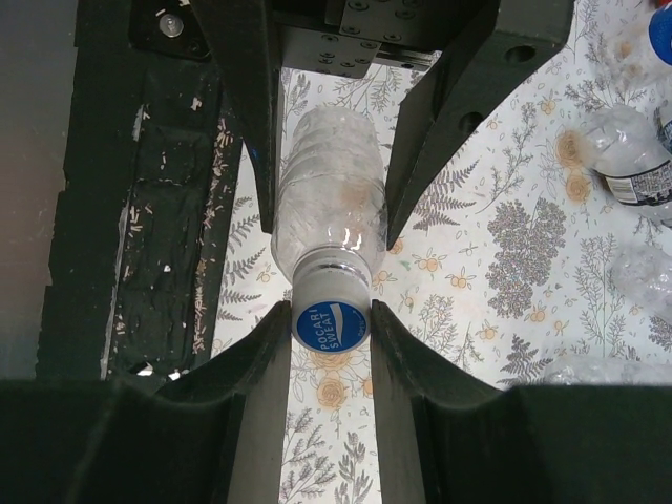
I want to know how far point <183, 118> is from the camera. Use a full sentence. The estimated depth of point <183, 118> from the camera is 36.8 cm.
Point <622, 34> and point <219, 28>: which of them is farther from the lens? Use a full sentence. Between point <622, 34> and point <219, 28>, the more distant from the lens is point <622, 34>.
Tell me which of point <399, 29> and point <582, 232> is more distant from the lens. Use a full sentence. As for point <399, 29> and point <582, 232>, the farther away is point <582, 232>.
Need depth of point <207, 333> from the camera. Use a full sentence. The distance between the lens and point <207, 333> is 37.5 cm.
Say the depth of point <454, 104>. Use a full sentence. Along the camera's viewing axis, point <454, 104> is 13.9 cm out.
